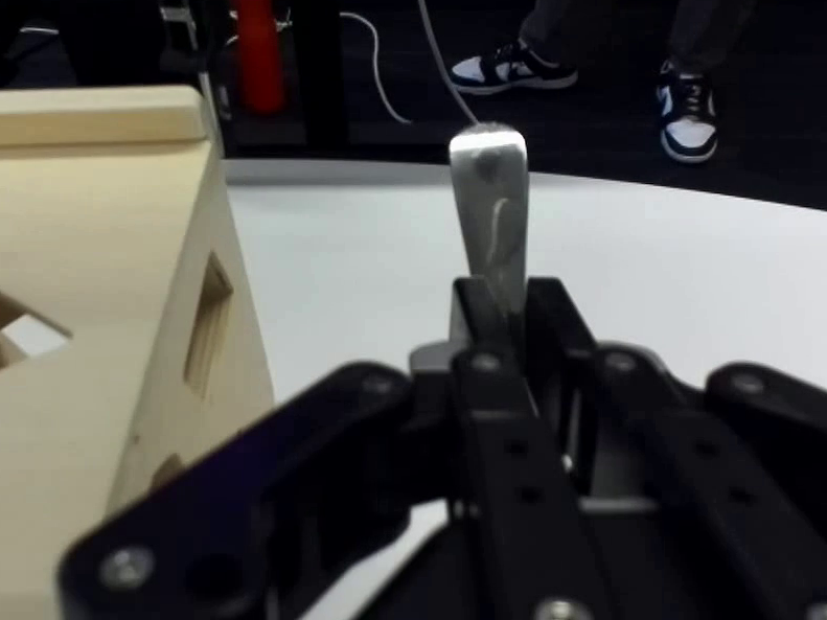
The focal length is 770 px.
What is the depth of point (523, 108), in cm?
170.7
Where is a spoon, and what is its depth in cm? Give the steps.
Pixel: (490, 181)
Opposite edges: (463, 234), (526, 229)
Span in the image = sqrt((526 - 463)**2 + (234 - 229)**2) = 63 px
Real span ~ 1.5 cm
Depth = focal length * real span / span in the image = 770 * 1.5 / 63 = 18.3 cm
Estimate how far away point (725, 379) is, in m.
0.122
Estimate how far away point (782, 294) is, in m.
0.321
